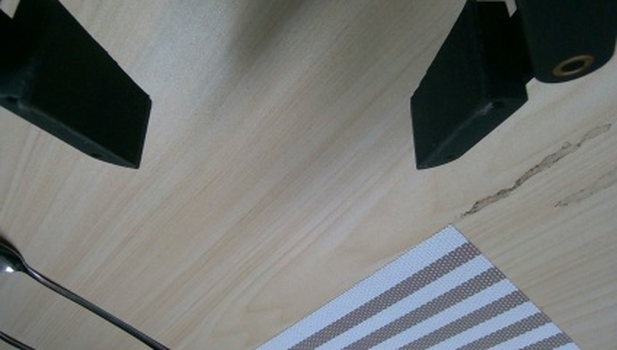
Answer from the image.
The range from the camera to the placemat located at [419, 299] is 7.2 inches.
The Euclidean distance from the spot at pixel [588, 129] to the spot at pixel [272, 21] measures 5.3 inches.
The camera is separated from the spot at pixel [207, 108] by 5.5 inches.
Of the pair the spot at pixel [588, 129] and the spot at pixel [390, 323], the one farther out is the spot at pixel [390, 323].
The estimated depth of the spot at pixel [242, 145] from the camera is 5.8 inches.
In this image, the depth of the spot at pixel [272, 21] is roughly 4.8 inches.
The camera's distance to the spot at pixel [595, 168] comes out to 5.3 inches.
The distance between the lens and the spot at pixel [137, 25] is 5.0 inches.
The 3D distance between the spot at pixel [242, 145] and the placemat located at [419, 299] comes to 5.2 inches.
